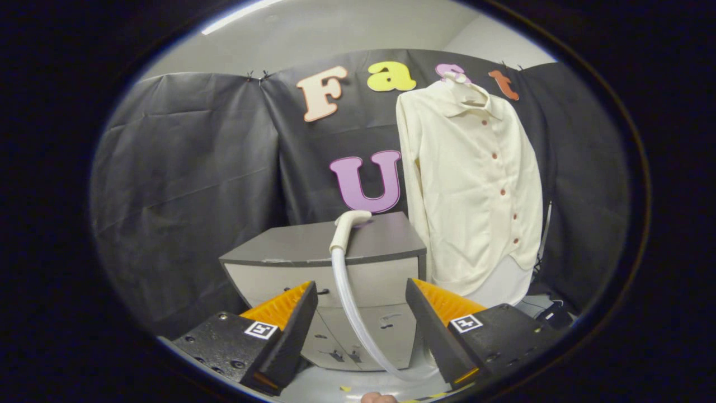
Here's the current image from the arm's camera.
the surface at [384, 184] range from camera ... 77.9 centimeters
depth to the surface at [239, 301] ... 51.6 centimeters
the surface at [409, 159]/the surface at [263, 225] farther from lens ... The surface at [263, 225]
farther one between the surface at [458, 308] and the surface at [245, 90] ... The surface at [245, 90]
